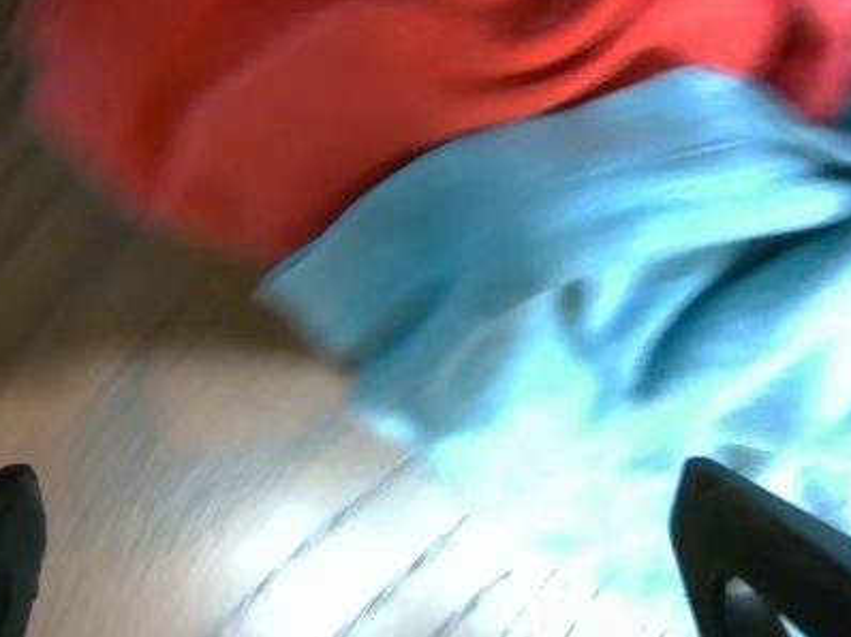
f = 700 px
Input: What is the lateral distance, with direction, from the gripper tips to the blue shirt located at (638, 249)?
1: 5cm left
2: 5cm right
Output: 2
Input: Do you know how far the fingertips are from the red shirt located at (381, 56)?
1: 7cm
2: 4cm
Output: 1
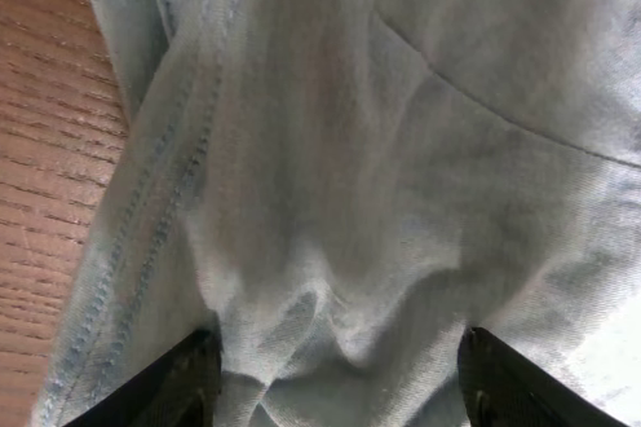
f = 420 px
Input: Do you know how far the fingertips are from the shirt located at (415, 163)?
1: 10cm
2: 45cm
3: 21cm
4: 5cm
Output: 4
